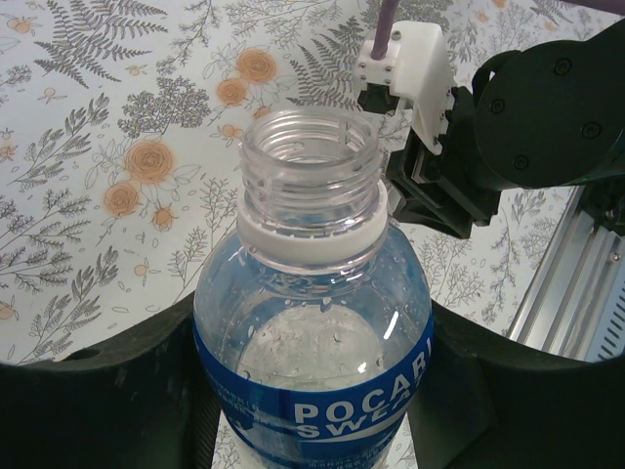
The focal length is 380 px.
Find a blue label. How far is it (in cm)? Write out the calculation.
Position in the image: (337, 429)
Opposite edges: (220, 399), (414, 391)
Size in the image = sqrt((414 - 220)^2 + (399 - 391)^2) = 194 px
Physical size: about 5.1 cm
Distance = focal length * physical size / size in the image = 380 * 5.1 / 194 = 10.0 cm
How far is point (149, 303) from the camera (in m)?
0.316
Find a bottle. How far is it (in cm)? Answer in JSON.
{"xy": [313, 327], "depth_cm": 9.2}
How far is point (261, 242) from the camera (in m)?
0.090
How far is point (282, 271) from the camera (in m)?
0.093
